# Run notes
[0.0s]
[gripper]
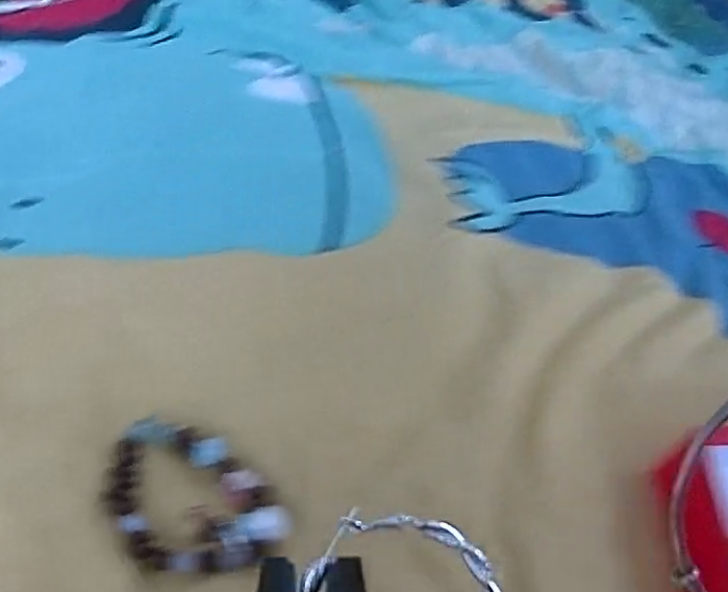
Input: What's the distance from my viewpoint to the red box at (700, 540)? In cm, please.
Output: 23.3
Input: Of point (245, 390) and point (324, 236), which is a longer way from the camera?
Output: point (324, 236)
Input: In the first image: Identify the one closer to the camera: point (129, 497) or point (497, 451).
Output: point (129, 497)
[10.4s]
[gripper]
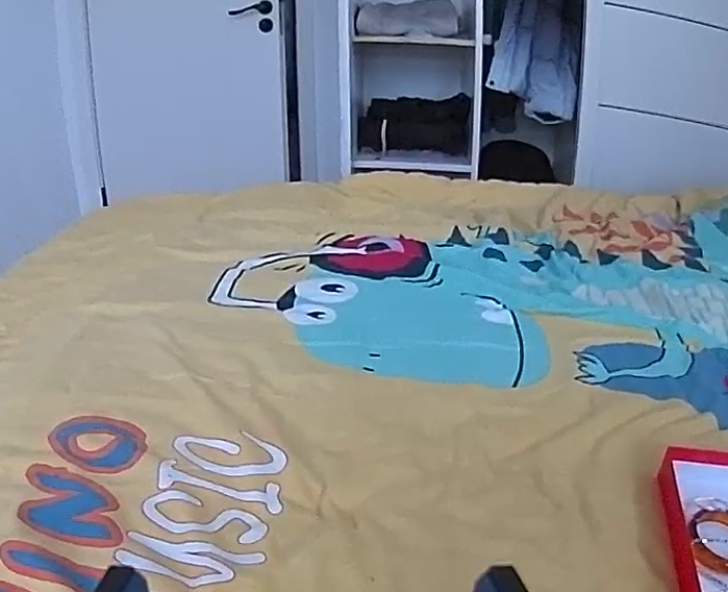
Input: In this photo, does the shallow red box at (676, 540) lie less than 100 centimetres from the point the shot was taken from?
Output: yes
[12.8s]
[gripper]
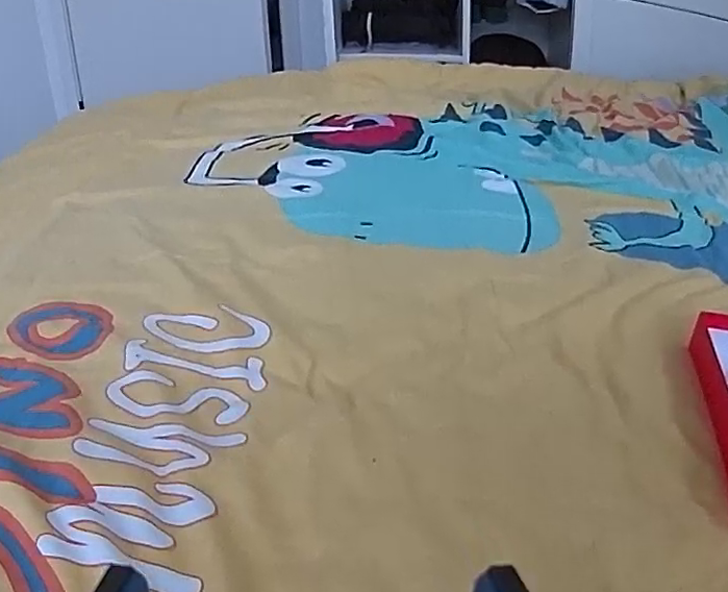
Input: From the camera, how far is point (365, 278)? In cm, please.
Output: 59.5
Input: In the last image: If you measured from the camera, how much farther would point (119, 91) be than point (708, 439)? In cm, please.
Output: 184.8
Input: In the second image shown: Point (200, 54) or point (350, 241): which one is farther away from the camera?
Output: point (200, 54)
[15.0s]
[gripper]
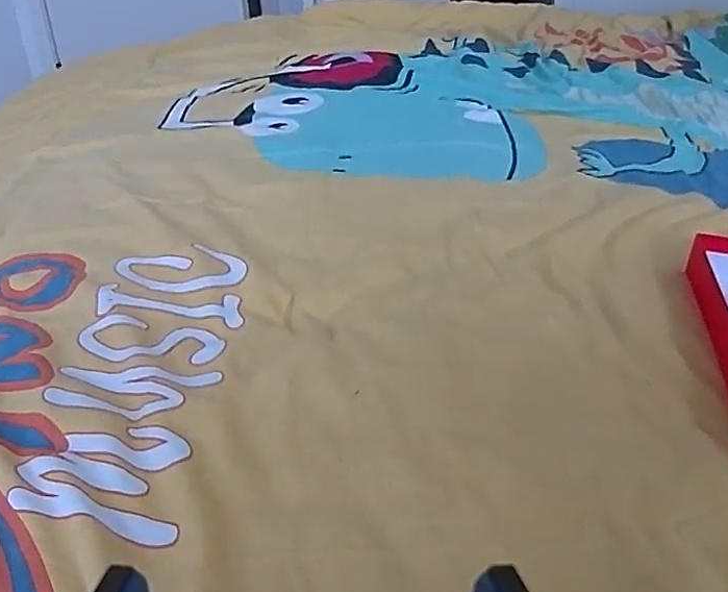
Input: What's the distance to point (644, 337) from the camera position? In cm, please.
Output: 43.4
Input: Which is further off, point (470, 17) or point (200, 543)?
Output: point (470, 17)
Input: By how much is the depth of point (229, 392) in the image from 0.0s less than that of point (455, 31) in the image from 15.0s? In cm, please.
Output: 82.1
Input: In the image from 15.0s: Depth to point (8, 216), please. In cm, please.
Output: 61.7
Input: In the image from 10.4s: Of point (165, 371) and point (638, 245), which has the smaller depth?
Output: point (165, 371)
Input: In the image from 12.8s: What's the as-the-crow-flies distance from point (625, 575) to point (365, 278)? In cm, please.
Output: 35.5
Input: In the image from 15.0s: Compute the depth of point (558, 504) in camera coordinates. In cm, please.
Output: 32.1
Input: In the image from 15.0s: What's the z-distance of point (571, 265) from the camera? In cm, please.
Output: 50.0
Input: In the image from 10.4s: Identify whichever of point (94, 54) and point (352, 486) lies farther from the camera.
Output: point (94, 54)
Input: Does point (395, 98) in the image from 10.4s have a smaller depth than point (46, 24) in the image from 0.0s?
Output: no
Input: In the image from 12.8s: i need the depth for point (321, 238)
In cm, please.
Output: 66.6
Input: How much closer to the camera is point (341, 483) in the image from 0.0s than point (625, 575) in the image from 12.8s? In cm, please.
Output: 8.5
